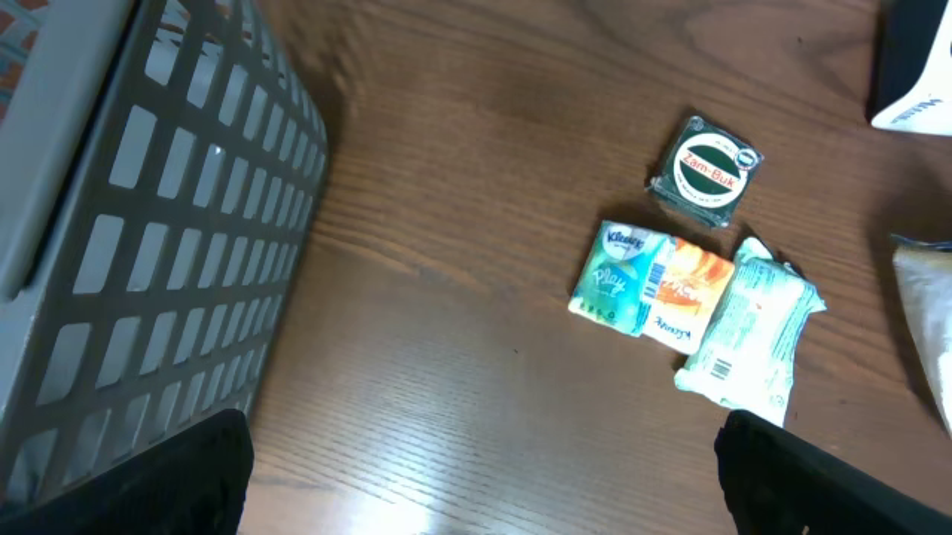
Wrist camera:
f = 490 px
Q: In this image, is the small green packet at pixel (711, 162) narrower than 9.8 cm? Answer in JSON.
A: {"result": true}
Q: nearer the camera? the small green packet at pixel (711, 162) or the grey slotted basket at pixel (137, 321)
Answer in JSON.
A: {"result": "grey slotted basket"}
